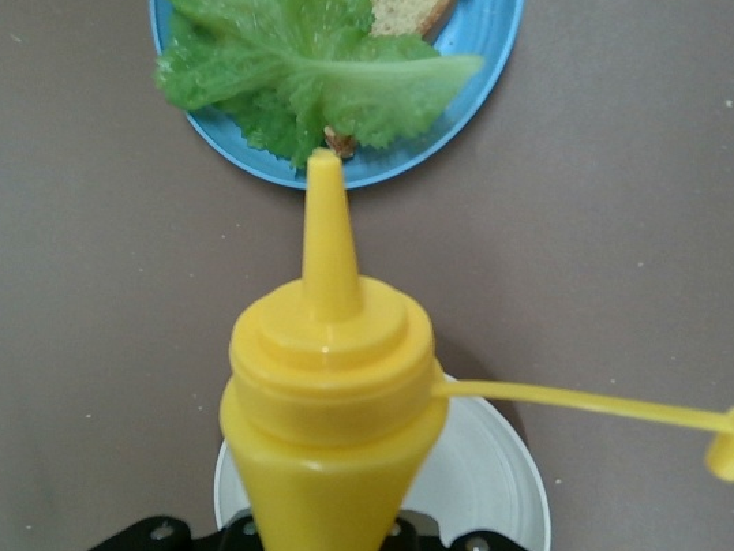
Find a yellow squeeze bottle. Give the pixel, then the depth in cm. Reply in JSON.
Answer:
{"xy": [330, 405], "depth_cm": 8.5}

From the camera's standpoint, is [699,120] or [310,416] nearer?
[310,416]

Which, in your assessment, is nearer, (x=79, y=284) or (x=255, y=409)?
(x=255, y=409)

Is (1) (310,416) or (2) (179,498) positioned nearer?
(1) (310,416)

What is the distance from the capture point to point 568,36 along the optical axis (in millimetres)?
274

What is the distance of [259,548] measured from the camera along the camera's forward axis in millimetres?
109

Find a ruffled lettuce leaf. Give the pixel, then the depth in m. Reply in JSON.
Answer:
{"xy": [310, 72], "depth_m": 0.265}

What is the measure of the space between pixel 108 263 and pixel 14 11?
177mm

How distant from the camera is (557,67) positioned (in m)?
0.276

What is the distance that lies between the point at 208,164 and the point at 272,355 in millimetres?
271

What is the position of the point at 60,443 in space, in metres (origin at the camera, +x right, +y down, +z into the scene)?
(-0.221, 0.122, 0.381)

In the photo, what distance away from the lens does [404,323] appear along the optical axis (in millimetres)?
94

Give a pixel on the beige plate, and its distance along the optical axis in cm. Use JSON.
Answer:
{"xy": [494, 482], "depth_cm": 29.1}

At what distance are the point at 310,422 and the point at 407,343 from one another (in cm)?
2.1

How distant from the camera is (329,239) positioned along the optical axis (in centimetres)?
8.9

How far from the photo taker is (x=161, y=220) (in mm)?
346

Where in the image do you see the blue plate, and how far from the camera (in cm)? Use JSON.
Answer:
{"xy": [497, 34], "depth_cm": 26.3}

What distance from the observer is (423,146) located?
273 mm

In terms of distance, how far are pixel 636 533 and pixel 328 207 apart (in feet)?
0.960

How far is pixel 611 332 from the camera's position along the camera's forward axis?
27.8 centimetres

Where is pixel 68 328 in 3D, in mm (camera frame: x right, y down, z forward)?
(-207, 37, 371)
